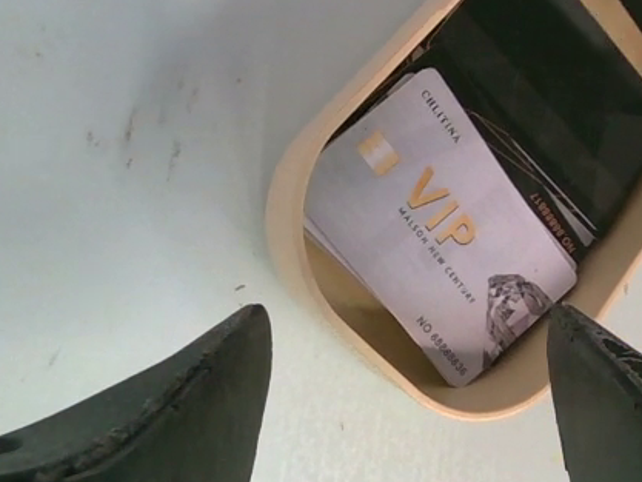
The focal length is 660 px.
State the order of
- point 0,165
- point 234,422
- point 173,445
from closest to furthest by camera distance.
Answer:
point 173,445
point 234,422
point 0,165

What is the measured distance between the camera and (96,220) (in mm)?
192

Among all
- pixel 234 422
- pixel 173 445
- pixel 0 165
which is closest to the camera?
pixel 173 445

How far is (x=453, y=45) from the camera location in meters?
0.192

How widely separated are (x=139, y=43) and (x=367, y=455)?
144mm

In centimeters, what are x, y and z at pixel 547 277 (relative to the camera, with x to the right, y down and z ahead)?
(7.3, 1.2, 20.5)

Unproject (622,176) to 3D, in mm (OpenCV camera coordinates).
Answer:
(103, -22, 214)

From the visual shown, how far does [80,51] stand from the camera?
19.0cm

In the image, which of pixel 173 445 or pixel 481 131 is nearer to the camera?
pixel 173 445

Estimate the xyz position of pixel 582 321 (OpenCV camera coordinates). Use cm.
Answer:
(5.1, 1.6, 12.3)

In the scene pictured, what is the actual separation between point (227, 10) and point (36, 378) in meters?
0.116

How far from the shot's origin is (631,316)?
252 millimetres

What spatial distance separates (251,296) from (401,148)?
64 millimetres

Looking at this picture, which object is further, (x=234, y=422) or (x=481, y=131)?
(x=481, y=131)

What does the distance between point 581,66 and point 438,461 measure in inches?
5.60

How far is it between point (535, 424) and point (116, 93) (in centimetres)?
18.1

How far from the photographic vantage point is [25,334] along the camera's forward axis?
0.187 metres

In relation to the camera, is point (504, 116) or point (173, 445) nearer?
point (173, 445)

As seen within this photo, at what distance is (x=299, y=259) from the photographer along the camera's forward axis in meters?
0.168

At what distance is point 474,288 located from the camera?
0.661ft

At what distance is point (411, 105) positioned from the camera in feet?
0.620

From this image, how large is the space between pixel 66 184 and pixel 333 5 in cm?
9.6

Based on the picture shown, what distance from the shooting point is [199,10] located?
0.654 ft
